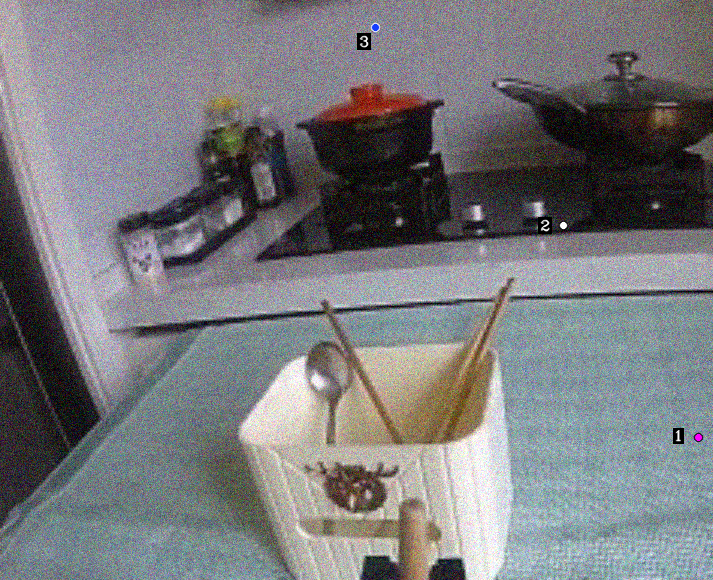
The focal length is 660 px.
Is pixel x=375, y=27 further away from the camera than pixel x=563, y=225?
yes
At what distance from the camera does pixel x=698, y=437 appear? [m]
0.50 m
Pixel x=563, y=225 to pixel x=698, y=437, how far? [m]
0.46 m
